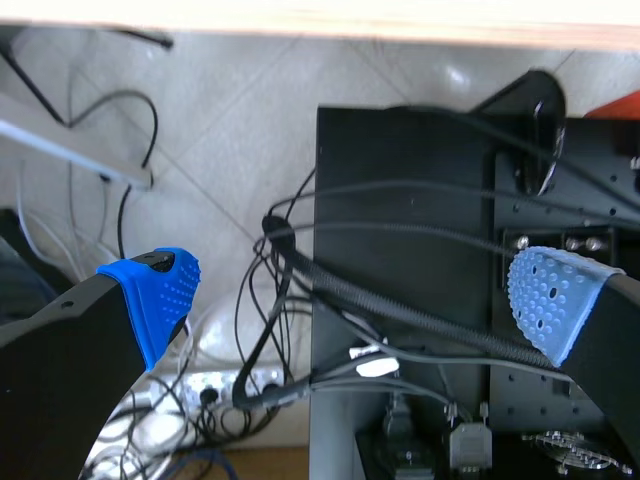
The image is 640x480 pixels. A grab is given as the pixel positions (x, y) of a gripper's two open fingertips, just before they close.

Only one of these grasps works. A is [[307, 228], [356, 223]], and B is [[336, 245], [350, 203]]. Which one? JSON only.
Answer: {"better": "B", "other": "too_narrow"}

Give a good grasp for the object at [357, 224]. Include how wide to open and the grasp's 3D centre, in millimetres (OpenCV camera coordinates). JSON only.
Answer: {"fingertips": [[342, 240], [343, 208]], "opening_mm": 28, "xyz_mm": [18, -22, 357]}

